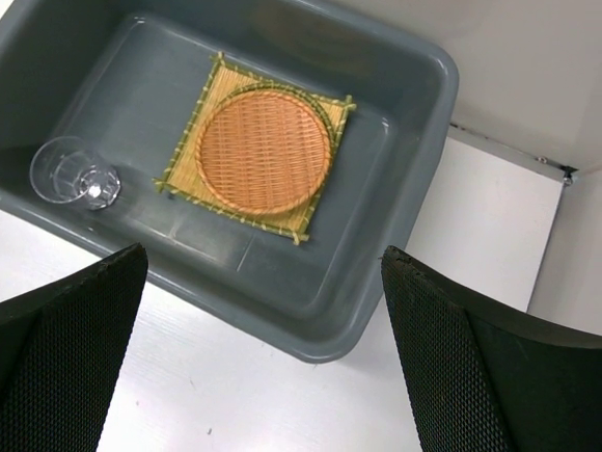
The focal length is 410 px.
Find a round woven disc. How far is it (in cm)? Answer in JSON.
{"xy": [264, 154], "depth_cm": 54.9}
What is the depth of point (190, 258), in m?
0.543
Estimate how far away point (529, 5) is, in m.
0.375
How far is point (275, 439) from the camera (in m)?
0.503
